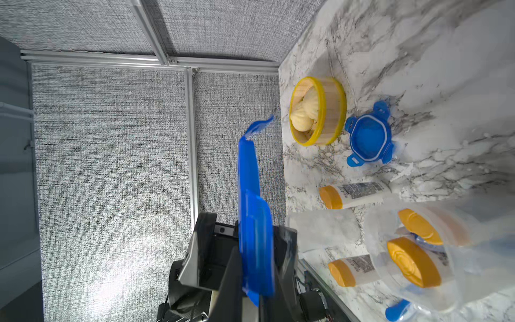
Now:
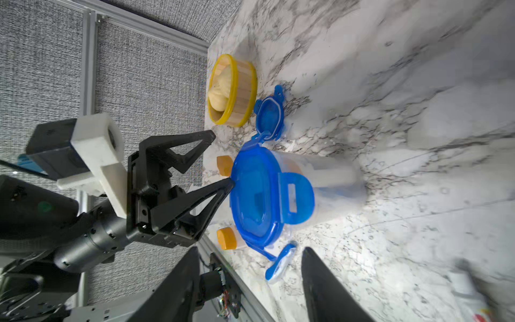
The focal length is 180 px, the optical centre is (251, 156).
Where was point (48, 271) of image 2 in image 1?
moved
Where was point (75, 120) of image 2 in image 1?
moved
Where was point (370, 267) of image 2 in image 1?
out of view
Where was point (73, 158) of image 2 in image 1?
moved
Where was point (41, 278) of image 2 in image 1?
moved
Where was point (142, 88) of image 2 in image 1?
[227, 119]
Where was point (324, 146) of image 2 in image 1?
[468, 173]
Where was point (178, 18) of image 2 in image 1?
[250, 50]
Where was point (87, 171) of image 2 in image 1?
moved
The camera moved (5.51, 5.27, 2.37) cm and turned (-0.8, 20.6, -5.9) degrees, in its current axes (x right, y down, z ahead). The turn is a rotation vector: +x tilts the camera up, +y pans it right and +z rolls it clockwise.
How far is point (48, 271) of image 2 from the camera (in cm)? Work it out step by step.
Match in image 1: it moved, so can't triangulate
Depth by eye ≈ 18.6 cm
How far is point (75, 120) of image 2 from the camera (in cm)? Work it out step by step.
Match in image 1: it moved, so can't triangulate
Depth by eye ≈ 13.2 cm
